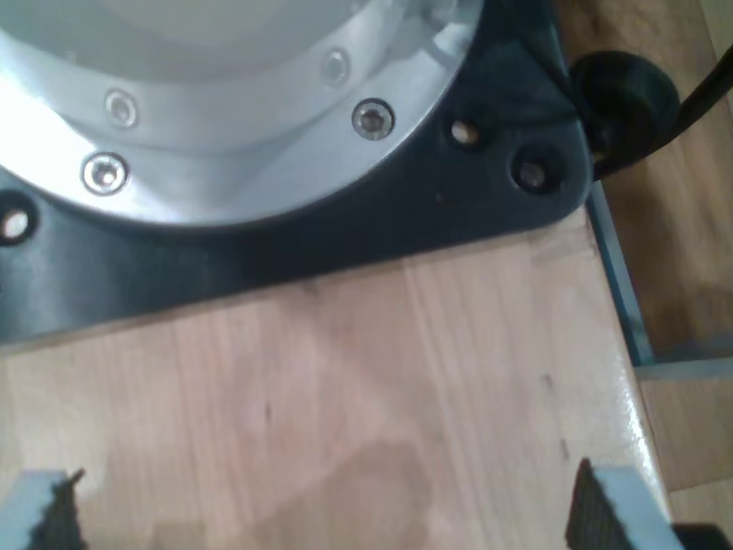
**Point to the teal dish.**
teal dish not found

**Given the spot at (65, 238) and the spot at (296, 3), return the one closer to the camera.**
spot at (296, 3)

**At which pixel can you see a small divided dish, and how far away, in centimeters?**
not in view

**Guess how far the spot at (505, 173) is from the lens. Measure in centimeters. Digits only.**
18.9

